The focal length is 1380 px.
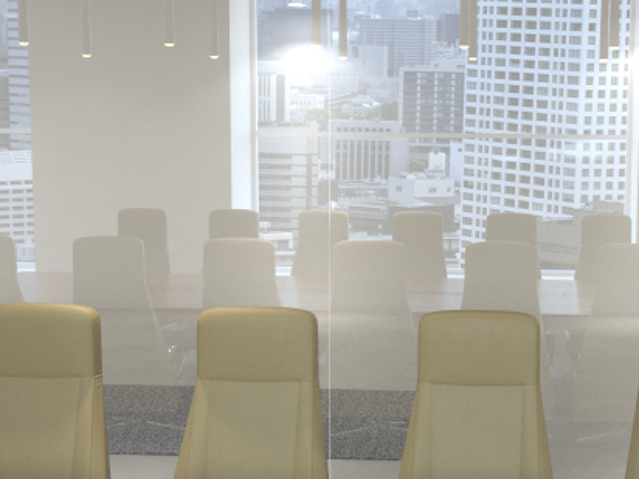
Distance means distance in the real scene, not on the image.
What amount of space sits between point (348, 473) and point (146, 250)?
4.81ft

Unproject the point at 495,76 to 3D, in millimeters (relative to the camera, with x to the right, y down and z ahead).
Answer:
(832, -767, 6500)

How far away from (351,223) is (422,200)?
36 centimetres

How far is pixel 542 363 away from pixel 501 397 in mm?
1798

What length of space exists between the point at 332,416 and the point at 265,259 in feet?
2.72

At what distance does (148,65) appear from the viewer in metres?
6.75

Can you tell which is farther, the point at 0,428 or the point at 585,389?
the point at 585,389

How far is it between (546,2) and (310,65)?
45.3 inches

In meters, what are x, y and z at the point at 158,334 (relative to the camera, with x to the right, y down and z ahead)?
(-0.78, 0.47, 6.84)

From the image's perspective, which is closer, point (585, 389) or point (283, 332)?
point (283, 332)

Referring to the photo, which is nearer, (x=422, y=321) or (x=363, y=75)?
(x=422, y=321)

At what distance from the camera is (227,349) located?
16.3ft

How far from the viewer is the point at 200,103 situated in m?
6.72

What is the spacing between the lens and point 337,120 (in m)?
6.63

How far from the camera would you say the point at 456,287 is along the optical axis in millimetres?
6596

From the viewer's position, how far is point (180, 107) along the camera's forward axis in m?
6.74

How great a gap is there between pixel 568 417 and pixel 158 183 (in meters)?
2.28

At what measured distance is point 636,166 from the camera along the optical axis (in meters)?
6.42

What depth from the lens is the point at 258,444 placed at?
4902 millimetres

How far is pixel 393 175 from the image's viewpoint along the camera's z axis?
661 cm

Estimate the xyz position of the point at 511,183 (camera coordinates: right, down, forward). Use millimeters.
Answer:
(911, -267, 6521)
